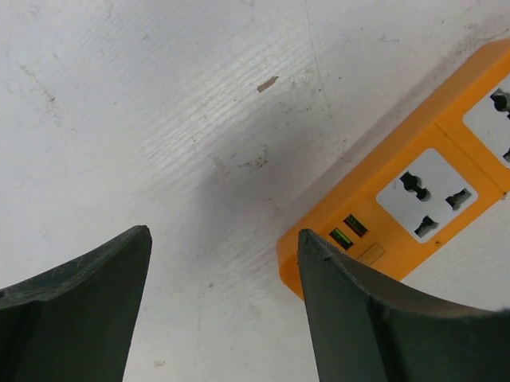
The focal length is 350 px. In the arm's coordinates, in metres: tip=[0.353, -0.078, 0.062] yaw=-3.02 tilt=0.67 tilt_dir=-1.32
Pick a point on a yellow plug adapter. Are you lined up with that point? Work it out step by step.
Yellow plug adapter: pixel (488, 127)
Spot straight below the gripper: (236, 204)
Offset right in the picture ≈ 0.113 m
Offset up in the picture ≈ 0.046 m
Picture right, in the arm's axes = (cos(yaw), sin(yaw)) = (cos(-3.02), sin(-3.02)) = (-0.993, -0.121)
Picture up, in the arm's axes = (-sin(yaw), cos(yaw)) = (0.121, -0.993)
Move = offset right × picture right + offset up × picture up = 0.113 × (-0.993, -0.121) + 0.046 × (0.121, -0.993) = (-0.107, -0.059) m
New position = tip + move = (0.353, -0.078) + (-0.107, -0.059) = (0.246, -0.137) m
Distance to move = √((-0.107)² + (-0.059)²) = 0.122 m
Lined up (within 0.02 m)? 0.122 ≥ 0.02, so no
